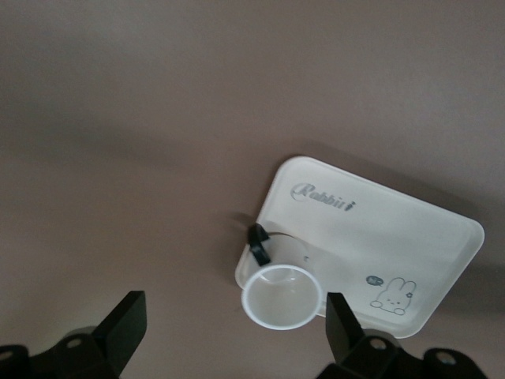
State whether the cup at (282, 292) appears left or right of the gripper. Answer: Right
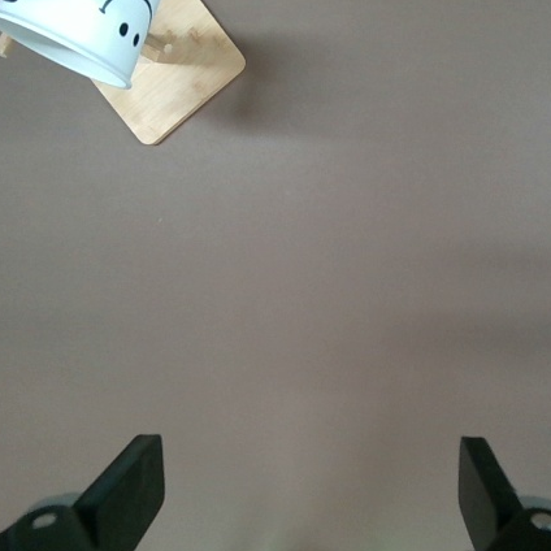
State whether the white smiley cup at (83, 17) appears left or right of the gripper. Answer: Left
